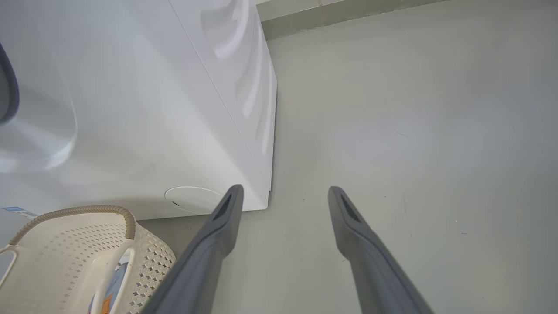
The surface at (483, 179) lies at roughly 33cm from the camera.
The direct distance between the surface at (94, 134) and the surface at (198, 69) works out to 14cm.
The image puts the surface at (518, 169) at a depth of 33cm.
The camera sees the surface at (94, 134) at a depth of 22cm.
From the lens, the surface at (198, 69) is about 21cm away.
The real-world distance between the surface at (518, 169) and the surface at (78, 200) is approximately 74cm.
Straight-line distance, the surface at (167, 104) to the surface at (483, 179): 46cm.
